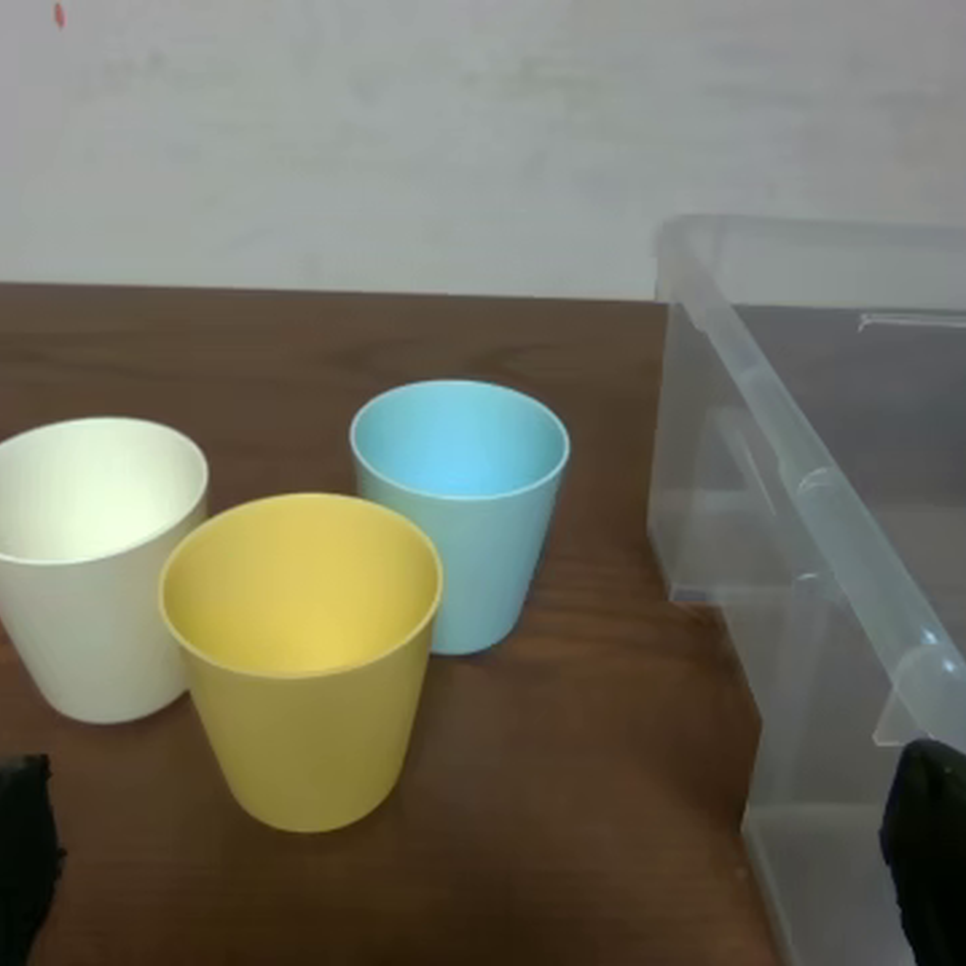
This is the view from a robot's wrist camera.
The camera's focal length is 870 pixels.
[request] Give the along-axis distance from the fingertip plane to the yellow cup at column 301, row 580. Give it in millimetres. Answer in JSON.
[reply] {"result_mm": 166}
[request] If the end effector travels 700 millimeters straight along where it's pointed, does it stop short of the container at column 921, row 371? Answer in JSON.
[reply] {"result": false}
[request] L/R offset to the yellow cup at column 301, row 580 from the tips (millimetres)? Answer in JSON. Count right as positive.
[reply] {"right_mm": -48}
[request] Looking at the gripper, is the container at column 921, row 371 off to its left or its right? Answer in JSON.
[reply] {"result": "right"}
